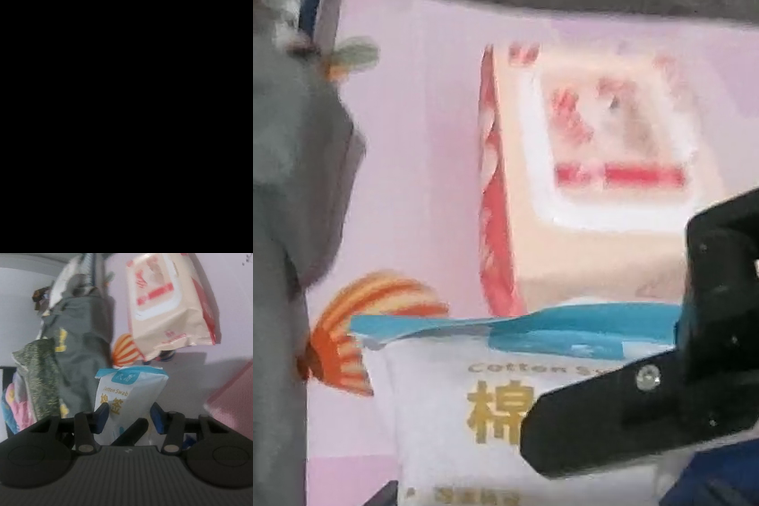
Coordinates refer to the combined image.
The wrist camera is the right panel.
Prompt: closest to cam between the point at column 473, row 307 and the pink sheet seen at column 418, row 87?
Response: The point at column 473, row 307.

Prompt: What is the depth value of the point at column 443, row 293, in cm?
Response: 29.3 cm.

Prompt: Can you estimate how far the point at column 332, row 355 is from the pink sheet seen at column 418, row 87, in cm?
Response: 18.2 cm.

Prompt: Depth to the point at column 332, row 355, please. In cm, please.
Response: 26.4 cm.

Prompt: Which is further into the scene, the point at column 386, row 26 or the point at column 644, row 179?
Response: The point at column 386, row 26.

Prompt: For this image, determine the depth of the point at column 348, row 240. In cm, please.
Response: 30.2 cm.

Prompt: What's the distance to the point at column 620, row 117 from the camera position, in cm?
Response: 30.8 cm.

